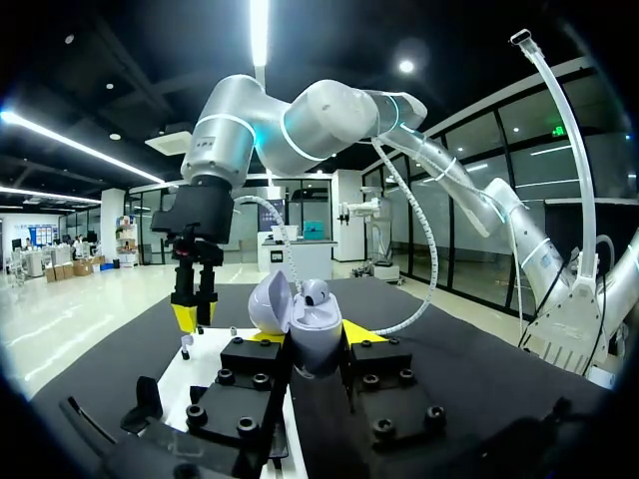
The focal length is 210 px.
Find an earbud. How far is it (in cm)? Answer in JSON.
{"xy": [316, 291], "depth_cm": 10.8}
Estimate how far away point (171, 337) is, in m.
0.262
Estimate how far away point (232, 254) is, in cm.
449.1
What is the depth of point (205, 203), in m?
0.214
